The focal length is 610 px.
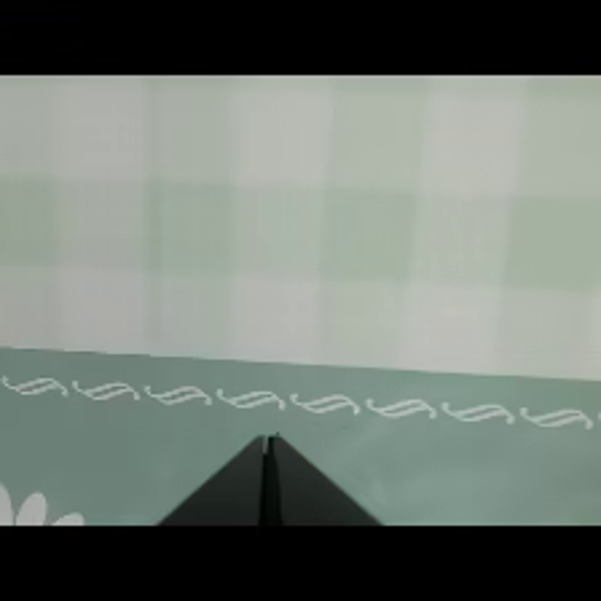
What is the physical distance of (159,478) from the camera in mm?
315

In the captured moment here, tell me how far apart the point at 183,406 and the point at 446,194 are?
0.519 feet

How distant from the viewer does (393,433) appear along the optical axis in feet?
0.982

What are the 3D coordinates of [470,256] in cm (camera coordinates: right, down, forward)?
(9.4, -3.5, 27.7)

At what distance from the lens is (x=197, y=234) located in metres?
0.283

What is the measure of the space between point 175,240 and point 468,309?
0.138 meters

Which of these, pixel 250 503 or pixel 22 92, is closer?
pixel 250 503

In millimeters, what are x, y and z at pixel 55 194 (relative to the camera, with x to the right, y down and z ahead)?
(-95, -64, 284)

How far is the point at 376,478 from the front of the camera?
306 millimetres

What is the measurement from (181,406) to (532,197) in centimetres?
18.8

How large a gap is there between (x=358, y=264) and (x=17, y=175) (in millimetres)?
161

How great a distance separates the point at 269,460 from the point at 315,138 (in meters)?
0.156

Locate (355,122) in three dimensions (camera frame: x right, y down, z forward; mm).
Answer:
(41, -92, 267)

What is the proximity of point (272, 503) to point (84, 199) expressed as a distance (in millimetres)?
175

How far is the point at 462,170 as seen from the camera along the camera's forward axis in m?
0.269

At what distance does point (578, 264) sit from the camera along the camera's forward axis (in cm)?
27.4

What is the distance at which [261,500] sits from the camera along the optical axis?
0.554 ft

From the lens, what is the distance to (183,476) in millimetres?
313

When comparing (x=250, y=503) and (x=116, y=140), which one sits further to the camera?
(x=116, y=140)

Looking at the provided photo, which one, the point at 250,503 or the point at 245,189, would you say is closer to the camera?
the point at 250,503

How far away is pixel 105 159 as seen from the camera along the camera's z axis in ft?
0.913
